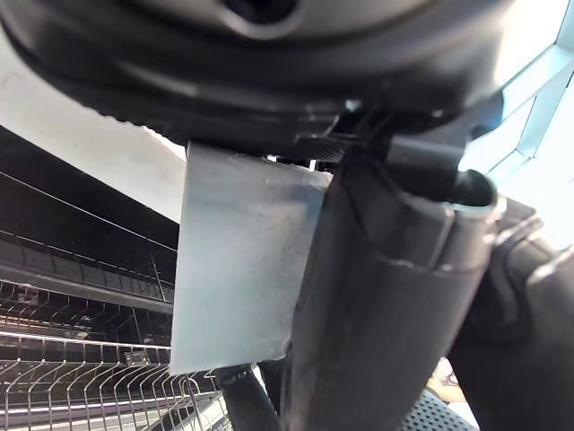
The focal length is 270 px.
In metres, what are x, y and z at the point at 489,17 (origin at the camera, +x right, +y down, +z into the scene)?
(0.027, -0.030, 0.038)

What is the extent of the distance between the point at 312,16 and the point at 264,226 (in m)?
0.048

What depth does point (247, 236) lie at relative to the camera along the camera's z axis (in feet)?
0.241

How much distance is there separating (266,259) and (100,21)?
0.058m

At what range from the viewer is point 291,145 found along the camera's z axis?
62mm

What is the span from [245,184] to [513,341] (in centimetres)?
8.5

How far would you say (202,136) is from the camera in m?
0.063

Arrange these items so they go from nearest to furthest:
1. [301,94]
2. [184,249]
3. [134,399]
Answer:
1. [301,94]
2. [184,249]
3. [134,399]

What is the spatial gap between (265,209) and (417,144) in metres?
0.040

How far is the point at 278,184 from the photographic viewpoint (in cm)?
7.1

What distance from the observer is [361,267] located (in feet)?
0.164

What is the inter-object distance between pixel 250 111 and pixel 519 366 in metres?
0.093

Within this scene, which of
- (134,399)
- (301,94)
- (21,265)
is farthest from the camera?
(134,399)

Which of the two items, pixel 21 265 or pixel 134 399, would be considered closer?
pixel 21 265

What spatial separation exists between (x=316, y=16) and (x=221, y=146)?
36 mm

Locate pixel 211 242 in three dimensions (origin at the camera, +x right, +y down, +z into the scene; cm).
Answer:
(-2.3, 0.4, 7.2)

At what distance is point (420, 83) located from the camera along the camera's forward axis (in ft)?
0.145

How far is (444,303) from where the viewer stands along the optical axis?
0.049m

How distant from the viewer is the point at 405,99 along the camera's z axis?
4.6 cm

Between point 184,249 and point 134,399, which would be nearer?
point 184,249

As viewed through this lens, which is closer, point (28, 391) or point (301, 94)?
point (301, 94)

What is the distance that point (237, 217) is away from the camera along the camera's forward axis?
2.82 inches

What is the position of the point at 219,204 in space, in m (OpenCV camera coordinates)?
(-0.021, -0.006, 0.069)
